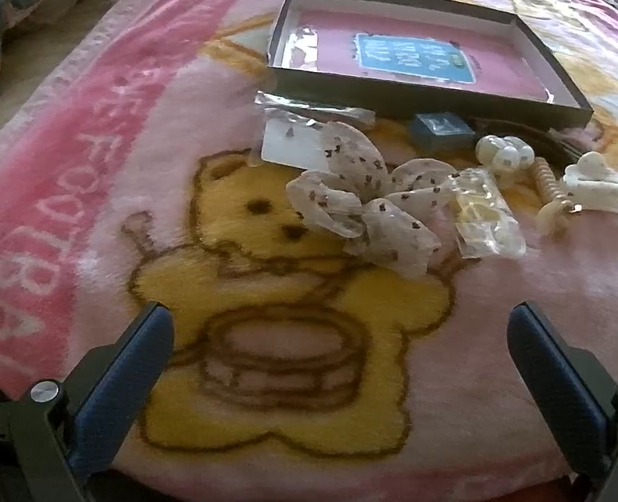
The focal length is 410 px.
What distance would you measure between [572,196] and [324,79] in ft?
0.69

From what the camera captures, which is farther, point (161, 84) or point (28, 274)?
point (161, 84)

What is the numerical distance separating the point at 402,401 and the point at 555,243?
0.15 m

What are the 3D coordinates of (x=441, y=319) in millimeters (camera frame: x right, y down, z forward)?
(76, 41, 227)

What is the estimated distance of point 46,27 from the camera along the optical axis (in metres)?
0.44

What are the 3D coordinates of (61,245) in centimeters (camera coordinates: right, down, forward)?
(-16.4, 0.2, 23.5)

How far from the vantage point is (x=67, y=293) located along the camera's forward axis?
0.22 m

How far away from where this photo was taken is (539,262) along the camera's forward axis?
24.2cm

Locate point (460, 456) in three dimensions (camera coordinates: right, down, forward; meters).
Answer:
(0.090, 0.131, 0.219)

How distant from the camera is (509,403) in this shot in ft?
0.71

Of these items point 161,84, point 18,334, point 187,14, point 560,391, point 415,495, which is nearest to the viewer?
point 560,391

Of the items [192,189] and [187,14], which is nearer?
[192,189]

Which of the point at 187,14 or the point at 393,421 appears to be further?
the point at 187,14

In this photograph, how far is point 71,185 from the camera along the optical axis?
26.6cm

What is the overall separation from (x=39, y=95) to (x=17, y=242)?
19.4 centimetres

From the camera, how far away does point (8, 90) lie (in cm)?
35.6

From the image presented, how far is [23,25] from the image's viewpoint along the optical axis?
41.4 cm

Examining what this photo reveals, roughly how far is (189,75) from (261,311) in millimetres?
255

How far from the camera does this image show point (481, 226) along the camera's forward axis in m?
0.23

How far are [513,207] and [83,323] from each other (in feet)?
0.97

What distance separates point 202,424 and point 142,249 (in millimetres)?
110

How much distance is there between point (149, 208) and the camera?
0.26m

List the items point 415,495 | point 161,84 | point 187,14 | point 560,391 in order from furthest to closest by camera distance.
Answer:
point 187,14, point 161,84, point 415,495, point 560,391
